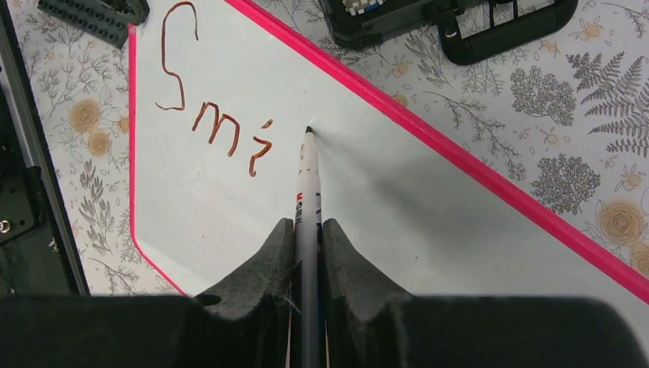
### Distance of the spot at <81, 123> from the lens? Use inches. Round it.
Its depth is about 18in.

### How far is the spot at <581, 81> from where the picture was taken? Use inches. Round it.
16in from the camera.

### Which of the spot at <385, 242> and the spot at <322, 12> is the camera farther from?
The spot at <322, 12>, it's more distant.

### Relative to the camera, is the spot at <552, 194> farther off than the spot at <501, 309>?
yes

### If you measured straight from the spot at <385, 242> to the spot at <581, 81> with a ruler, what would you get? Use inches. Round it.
The distance is about 13in.

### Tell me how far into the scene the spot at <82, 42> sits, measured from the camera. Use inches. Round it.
It's 18in away.

